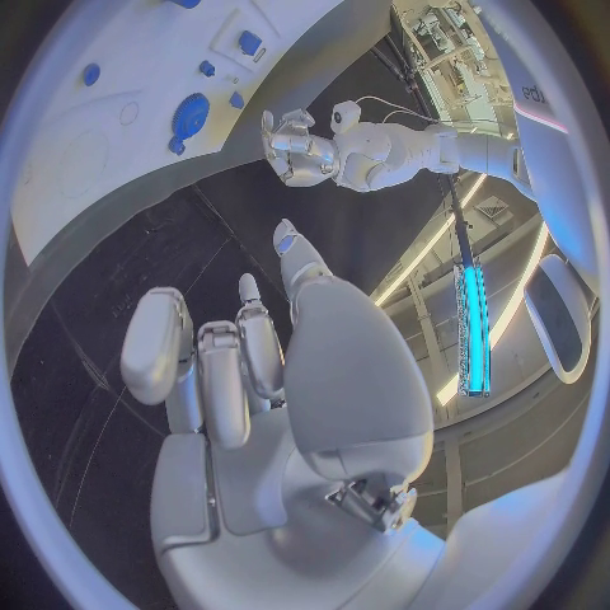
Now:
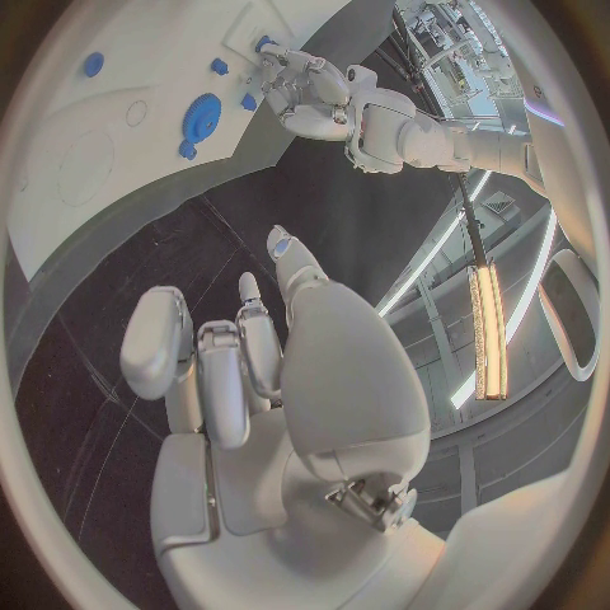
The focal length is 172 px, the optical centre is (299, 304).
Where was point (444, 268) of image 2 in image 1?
[434, 268]
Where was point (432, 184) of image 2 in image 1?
[423, 184]
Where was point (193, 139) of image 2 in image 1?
[182, 135]
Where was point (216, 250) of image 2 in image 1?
[206, 240]
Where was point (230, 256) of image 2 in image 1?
[220, 246]
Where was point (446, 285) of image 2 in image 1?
[436, 284]
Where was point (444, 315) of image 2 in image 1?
[433, 314]
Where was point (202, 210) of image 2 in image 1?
[193, 199]
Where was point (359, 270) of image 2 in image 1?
[348, 264]
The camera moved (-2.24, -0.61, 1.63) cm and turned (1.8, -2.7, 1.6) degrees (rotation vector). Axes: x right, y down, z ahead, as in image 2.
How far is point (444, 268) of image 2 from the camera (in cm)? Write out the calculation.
In image 1: (434, 268)
Lens distortion: too large to triangulate
Depth ~ 238.5 cm
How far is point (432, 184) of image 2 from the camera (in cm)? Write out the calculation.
In image 1: (423, 184)
Lens distortion: too large to triangulate
Depth ~ 98.2 cm
